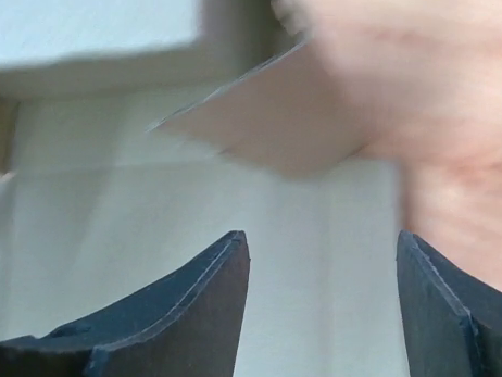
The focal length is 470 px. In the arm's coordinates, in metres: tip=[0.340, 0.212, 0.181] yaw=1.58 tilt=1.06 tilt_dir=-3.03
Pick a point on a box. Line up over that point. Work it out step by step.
Box: at (129, 122)
Going straight down, the gripper lands at: (359, 256)
Offset right in the picture ~ -0.172 m
Offset up in the picture ~ 0.102 m
Picture right, in the arm's axes = (cos(yaw), sin(yaw)) = (cos(1.58), sin(1.58)) = (-0.009, 1.000)
Picture up, in the arm's axes = (-sin(yaw), cos(yaw)) = (-1.000, -0.009)
Move = offset right * picture right + offset up * picture up = -0.172 * (-0.009, 1.000) + 0.102 * (-1.000, -0.009) = (-0.100, -0.173) m
Goal = tip + move = (0.340, 0.212) + (-0.100, -0.173) = (0.240, 0.039) m
Distance to move = sqrt((-0.100)**2 + (-0.173)**2) = 0.200 m
Lined up to begin with (within 0.02 m)? 0.200 >= 0.02, so no
